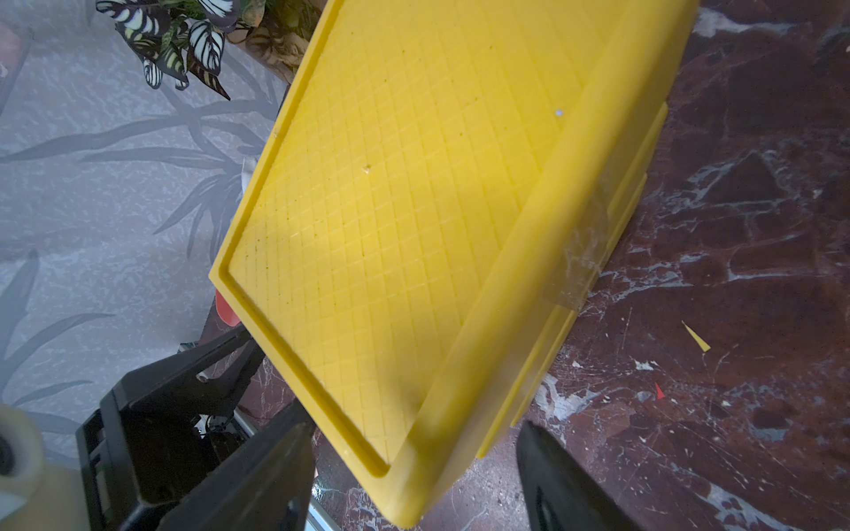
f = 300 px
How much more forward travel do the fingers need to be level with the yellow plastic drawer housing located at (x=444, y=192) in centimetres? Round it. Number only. 6
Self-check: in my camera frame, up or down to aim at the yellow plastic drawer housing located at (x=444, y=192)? up
